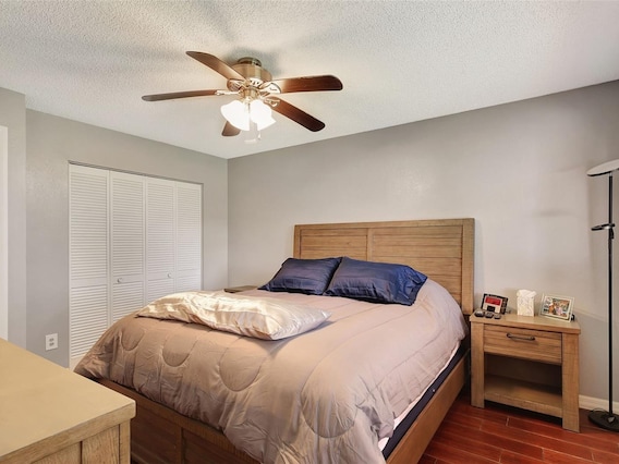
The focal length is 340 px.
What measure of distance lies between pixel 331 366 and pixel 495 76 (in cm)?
226

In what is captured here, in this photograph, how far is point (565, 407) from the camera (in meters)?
2.18

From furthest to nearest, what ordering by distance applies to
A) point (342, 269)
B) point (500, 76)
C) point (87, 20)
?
point (342, 269), point (500, 76), point (87, 20)

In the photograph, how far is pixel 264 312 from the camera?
1699 millimetres

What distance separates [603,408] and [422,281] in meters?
1.52

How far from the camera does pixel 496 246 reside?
9.25 ft

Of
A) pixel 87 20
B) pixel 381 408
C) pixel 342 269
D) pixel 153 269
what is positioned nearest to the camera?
pixel 381 408

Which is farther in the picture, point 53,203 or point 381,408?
point 53,203

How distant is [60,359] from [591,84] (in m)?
4.98

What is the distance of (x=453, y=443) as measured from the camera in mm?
2060

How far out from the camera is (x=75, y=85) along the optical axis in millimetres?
2598

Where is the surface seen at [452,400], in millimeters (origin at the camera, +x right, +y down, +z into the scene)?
(995, 1166, 2324)

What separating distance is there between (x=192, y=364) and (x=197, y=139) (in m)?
2.90

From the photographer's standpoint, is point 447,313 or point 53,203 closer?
point 447,313

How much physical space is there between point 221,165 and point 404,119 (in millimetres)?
2615

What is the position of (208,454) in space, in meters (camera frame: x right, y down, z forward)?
(-0.46, 1.02, 1.57)

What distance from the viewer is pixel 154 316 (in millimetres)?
2113

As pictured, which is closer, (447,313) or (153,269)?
(447,313)

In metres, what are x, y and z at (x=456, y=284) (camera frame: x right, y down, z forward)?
(1.28, 0.46, 2.92)

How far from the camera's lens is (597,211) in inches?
95.3

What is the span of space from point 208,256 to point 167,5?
10.6ft

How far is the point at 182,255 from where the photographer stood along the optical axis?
425 cm

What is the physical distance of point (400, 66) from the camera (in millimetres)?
2247
